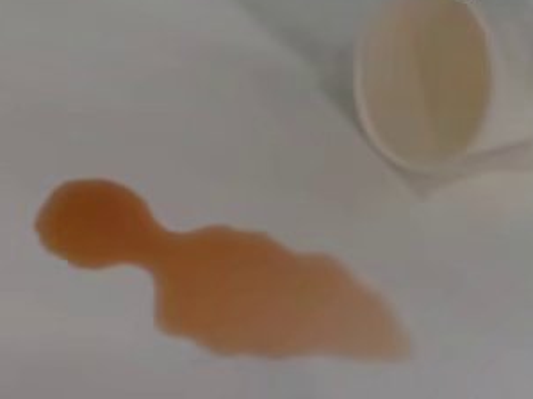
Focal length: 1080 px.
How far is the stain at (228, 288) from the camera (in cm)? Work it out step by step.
Physical span ≈ 12.4 cm
Opposite edges: (35, 223), (408, 350)
Span in the image = √((408 - 35)² + (350 - 223)²) = 394 px
Distance from the camera = focal length × physical span / span in the image = 1080 × 12.4 / 394 = 34.0 cm
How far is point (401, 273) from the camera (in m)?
0.38
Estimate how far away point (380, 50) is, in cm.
45.0
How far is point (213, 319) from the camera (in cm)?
33.3
